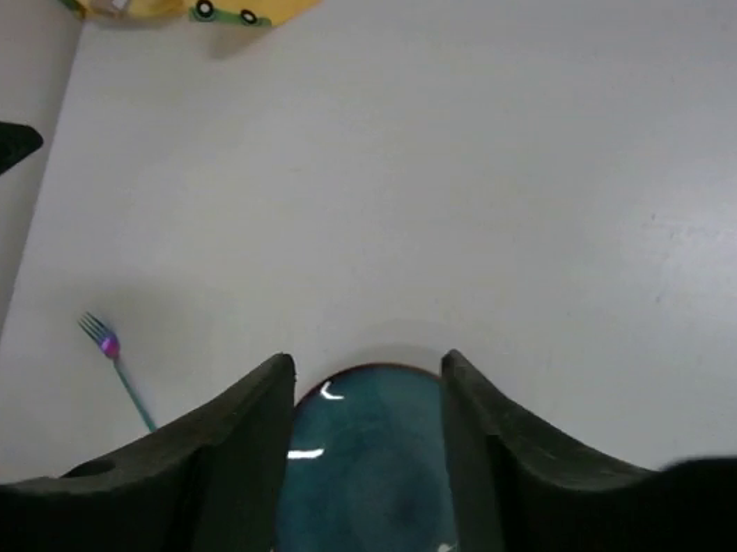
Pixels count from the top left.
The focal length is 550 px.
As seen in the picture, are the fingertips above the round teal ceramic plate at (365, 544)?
Yes.
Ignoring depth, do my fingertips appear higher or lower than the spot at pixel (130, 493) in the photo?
In the photo, the fingertips appear higher than the spot at pixel (130, 493).
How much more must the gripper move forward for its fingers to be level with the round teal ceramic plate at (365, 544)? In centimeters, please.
Approx. 4.2 cm.
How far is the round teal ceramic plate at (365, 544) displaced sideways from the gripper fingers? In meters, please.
Best guess: 0.010 m to the left.
